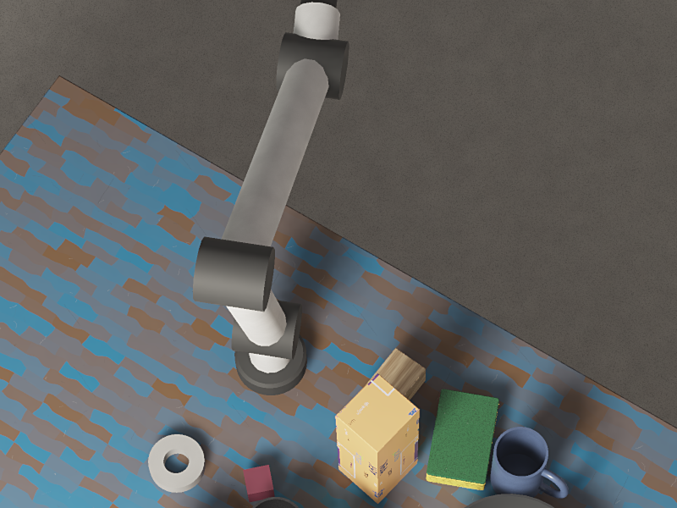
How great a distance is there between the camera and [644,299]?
400.2 centimetres

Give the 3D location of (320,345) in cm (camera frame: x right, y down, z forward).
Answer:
(-2.3, 11.7, 298.2)

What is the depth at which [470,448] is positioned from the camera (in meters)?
2.892

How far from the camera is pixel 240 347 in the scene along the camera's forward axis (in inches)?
111.97

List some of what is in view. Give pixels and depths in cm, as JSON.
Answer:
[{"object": "mug", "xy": [523, 465], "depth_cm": 291.1}]

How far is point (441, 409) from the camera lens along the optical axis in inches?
114.66

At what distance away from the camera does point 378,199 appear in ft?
13.400

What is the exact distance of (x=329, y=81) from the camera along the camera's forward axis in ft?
8.923

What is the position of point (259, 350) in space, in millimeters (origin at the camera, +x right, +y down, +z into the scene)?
(-96, 116, 2842)

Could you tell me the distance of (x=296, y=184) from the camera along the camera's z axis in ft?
13.446

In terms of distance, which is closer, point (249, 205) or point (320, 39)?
point (249, 205)

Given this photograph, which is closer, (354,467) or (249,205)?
(249,205)

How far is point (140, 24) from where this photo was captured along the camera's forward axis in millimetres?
4229

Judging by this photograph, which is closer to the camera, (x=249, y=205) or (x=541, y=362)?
(x=249, y=205)

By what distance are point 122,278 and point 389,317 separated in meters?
0.348

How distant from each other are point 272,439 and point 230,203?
1.080 ft

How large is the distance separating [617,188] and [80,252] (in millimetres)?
1332

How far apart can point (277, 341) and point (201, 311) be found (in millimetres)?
206
